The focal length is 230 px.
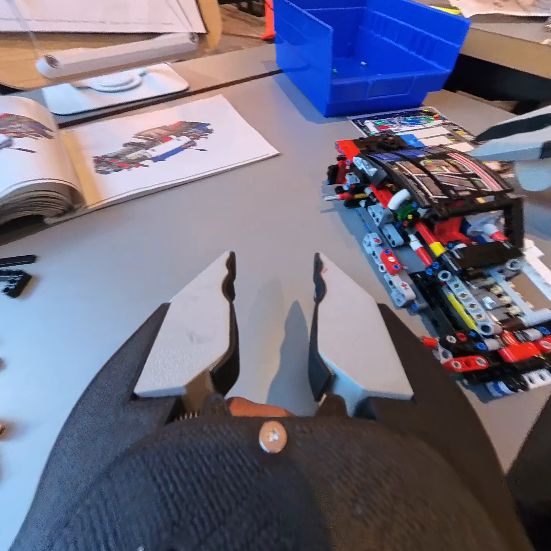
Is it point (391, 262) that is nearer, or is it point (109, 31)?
point (391, 262)

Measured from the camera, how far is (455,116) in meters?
0.384

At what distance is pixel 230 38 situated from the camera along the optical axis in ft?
9.267

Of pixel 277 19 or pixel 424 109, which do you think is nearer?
pixel 424 109

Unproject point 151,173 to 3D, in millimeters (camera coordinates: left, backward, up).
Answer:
(149, -277, 122)

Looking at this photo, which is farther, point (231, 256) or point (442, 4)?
point (442, 4)

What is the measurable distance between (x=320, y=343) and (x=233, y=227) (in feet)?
0.614

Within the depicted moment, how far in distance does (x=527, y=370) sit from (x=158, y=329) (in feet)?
0.652

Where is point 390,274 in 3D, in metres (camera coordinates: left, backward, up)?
(-0.097, -0.195, 0.001)

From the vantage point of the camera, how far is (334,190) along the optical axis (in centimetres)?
27.4

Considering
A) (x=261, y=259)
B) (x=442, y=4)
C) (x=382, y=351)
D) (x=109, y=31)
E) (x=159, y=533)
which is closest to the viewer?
(x=159, y=533)

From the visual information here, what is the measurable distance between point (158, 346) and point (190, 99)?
47.5cm

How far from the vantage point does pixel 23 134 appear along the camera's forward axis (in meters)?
0.237

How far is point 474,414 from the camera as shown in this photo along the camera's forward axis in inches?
2.27

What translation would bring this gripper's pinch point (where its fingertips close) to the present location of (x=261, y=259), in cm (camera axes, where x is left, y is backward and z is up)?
(1.3, -6.4, 0.0)

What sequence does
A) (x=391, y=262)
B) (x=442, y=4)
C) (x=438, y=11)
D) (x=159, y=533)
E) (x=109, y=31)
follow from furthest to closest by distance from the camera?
(x=442, y=4) > (x=438, y=11) > (x=109, y=31) > (x=391, y=262) > (x=159, y=533)

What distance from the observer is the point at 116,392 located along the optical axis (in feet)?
0.202

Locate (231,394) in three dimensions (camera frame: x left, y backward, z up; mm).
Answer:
(29, -154, -79)

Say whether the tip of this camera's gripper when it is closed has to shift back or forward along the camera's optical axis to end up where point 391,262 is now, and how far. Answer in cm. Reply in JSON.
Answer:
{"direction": "forward", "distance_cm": 4.0}

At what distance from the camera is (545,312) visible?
14.7 centimetres

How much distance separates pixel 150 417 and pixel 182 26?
0.508 meters

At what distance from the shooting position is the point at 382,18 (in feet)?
1.460

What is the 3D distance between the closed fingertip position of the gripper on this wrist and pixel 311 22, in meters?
0.386

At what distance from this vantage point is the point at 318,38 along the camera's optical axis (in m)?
0.318

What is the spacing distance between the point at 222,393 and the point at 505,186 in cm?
22.9

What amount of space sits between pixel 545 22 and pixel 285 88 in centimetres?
46.5

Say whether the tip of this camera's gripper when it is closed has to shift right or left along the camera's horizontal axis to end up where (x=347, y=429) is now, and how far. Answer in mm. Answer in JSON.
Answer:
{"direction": "right", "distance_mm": 16}
